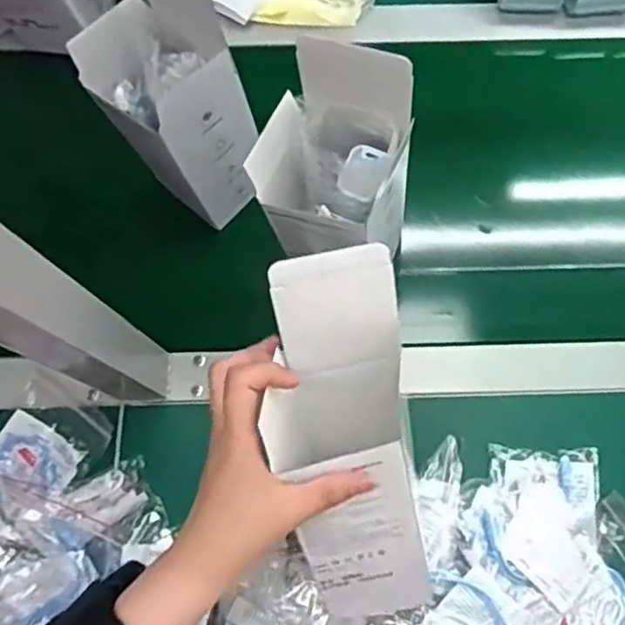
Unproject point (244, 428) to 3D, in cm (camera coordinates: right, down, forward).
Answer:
(-3.5, 6.1, 37.6)

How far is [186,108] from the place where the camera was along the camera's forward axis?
471 mm

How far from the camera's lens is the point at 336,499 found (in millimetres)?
379

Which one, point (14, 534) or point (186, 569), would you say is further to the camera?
point (14, 534)

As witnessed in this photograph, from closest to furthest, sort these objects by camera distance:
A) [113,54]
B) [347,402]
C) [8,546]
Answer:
1. [347,402]
2. [113,54]
3. [8,546]

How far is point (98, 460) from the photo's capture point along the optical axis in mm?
570

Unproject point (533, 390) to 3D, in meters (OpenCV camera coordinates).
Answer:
(0.184, 0.065, 0.561)

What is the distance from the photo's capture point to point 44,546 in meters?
0.549

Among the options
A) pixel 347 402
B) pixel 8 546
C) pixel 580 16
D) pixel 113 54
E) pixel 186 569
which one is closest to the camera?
pixel 186 569

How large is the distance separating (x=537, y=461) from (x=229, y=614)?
25.7cm

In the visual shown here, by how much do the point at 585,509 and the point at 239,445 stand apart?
0.966 feet

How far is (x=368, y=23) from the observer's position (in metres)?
0.664

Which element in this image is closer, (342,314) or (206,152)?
(342,314)

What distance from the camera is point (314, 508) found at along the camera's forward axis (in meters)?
0.379

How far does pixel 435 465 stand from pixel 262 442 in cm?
21.0

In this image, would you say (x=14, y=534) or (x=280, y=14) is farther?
(x=280, y=14)

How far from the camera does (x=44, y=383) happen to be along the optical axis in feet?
1.979

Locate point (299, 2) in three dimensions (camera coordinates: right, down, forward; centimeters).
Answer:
(-1.1, -29.9, 66.1)

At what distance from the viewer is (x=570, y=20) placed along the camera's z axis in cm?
64.2

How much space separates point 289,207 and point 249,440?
0.169 meters

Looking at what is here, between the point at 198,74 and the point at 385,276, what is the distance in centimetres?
18.9

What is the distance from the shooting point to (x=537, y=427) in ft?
1.839

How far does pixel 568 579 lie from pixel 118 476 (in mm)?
346
